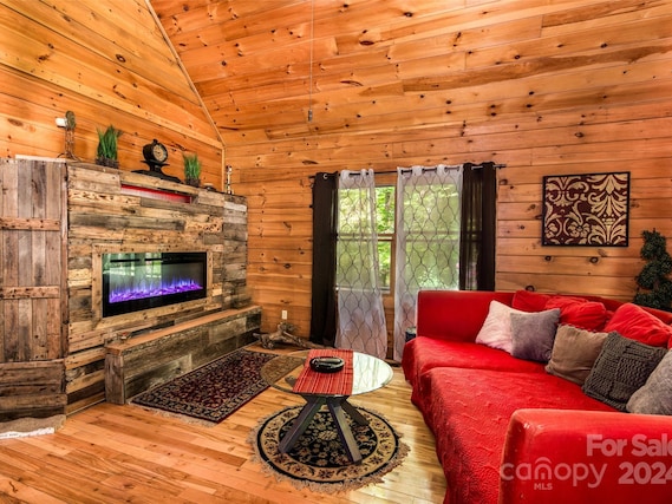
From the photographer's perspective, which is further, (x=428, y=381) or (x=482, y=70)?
(x=482, y=70)

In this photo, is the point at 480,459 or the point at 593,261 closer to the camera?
the point at 480,459

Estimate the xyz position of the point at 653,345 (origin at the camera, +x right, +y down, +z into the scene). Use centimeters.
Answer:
(167, 49, 180)

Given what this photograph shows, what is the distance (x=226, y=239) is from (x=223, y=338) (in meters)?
1.17

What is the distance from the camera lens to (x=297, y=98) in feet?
12.2

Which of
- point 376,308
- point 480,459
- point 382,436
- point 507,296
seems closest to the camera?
point 480,459

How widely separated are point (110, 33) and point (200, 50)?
0.79m

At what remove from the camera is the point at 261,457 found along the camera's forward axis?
6.46 ft

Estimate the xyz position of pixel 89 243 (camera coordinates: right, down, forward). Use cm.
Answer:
(-188, -6, 254)

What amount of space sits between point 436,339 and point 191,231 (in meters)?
2.62

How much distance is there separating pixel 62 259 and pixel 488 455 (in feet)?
9.42

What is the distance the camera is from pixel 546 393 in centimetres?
191

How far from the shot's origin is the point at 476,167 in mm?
3483

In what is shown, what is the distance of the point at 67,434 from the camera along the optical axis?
2.15 metres

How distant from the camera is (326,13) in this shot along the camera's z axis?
2.87 meters

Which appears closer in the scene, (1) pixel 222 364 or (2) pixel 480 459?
(2) pixel 480 459

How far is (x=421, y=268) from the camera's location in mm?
3672

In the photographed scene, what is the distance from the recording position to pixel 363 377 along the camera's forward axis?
2.07 meters

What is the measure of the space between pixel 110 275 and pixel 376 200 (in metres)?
2.70

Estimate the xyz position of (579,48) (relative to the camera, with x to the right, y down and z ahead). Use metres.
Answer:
(1.96, -1.64, 2.76)

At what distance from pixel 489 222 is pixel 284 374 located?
2.53m

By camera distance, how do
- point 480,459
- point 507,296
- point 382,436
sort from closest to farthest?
1. point 480,459
2. point 382,436
3. point 507,296

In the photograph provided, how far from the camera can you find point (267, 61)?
3390mm
